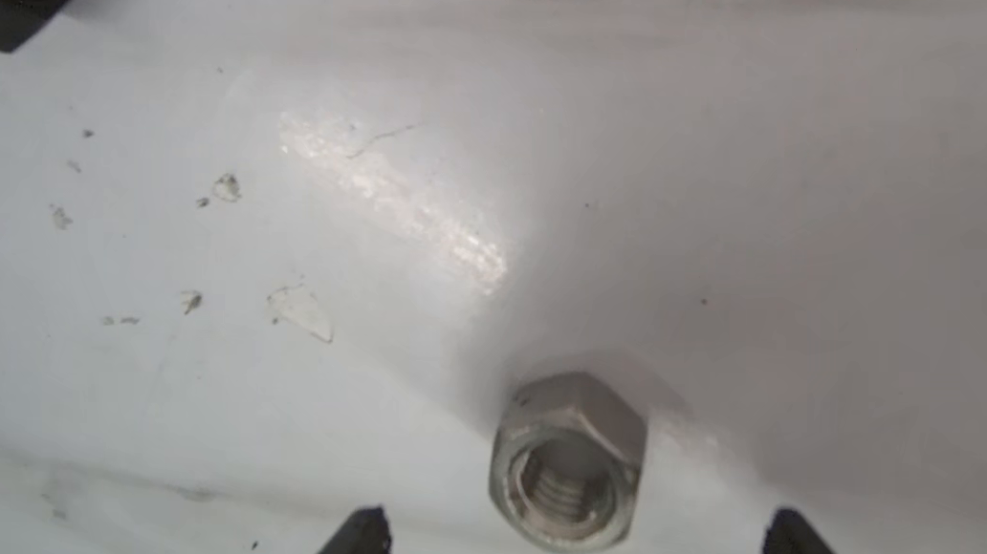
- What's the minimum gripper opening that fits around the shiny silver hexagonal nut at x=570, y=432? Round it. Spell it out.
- Two centimetres
